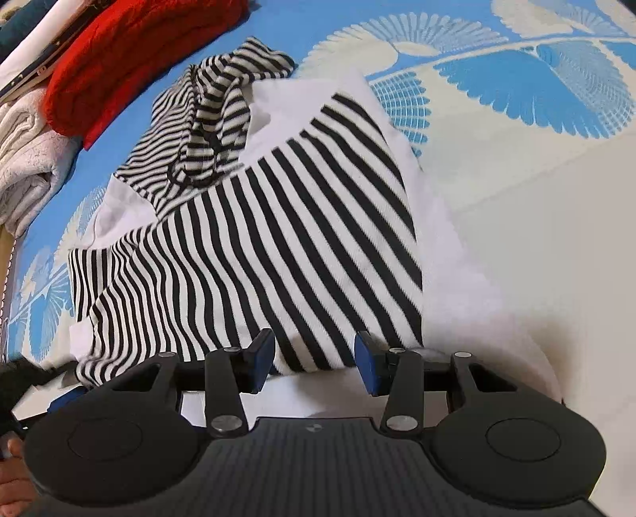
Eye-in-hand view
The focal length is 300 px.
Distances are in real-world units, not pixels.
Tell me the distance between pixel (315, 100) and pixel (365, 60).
Around 10.4 centimeters
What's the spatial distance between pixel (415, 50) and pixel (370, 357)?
Around 33.1 centimeters
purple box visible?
No
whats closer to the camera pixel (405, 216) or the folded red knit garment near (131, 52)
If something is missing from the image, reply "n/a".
Pixel (405, 216)
